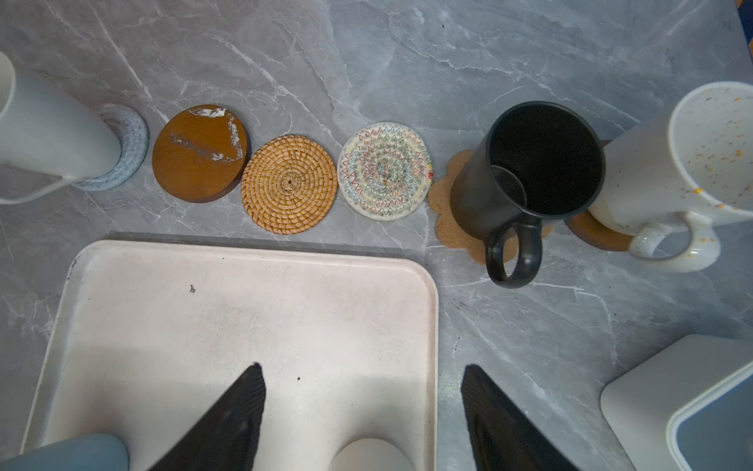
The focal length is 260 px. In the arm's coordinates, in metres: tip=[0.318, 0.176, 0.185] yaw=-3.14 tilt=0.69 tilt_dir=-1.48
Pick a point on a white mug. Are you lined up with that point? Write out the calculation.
White mug: at (678, 182)
Spot straight below the gripper: (377, 323)
Offset right in the image ≈ 0.204 m
Offset up in the image ≈ 0.095 m
Image right, in the arm's axes = (cos(yaw), sin(yaw)) = (cos(-3.14), sin(-3.14)) = (-1.000, -0.002)
Image up, in the arm's axes = (-sin(yaw), cos(yaw)) = (0.002, -1.000)
Move = offset right · image right + offset up · image up = 0.204 · (-1.000, -0.002) + 0.095 · (0.002, -1.000) = (-0.204, -0.095) m
Goal = tip + move = (0.318, 0.176) + (-0.204, -0.095) = (0.114, 0.081) m
Distance to move = √((-0.204)² + (-0.095)²) = 0.225 m
Lined up (within 0.02 m)? 0.225 ≥ 0.02, so no
